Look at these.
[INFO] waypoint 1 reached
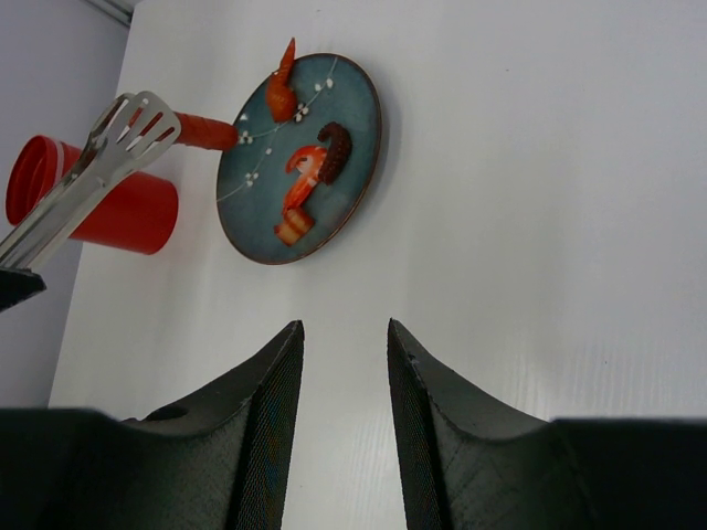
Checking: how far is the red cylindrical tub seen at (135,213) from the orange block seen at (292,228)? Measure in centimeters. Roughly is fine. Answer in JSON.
{"answer_cm": 24}
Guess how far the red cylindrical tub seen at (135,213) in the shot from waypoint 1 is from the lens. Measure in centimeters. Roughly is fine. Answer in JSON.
{"answer_cm": 51}
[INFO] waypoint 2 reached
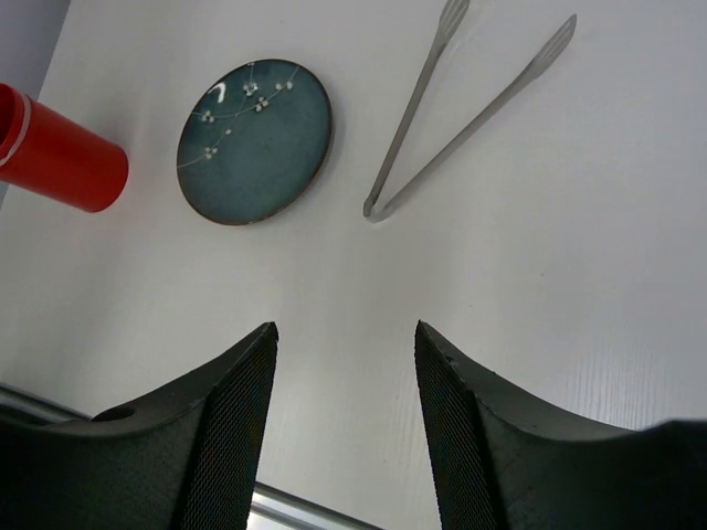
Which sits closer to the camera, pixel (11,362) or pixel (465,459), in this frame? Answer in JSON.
{"answer": "pixel (465,459)"}
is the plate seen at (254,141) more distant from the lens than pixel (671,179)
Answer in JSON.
{"answer": true}
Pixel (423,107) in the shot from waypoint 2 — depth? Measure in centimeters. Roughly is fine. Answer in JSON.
{"answer_cm": 46}
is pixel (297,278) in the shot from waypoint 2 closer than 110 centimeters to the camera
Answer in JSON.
{"answer": true}
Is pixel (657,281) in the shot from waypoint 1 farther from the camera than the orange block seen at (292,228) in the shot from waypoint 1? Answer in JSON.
{"answer": false}
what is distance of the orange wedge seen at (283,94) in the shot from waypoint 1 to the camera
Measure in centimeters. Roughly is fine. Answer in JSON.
{"answer_cm": 43}
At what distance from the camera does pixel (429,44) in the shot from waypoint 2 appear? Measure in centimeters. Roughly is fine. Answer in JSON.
{"answer_cm": 48}
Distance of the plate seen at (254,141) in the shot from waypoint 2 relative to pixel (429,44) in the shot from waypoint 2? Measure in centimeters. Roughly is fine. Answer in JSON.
{"answer_cm": 23}
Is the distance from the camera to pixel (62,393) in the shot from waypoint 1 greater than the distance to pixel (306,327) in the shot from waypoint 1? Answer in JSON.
{"answer": true}
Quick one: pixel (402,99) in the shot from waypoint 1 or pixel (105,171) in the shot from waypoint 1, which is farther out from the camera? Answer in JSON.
{"answer": "pixel (402,99) in the shot from waypoint 1"}
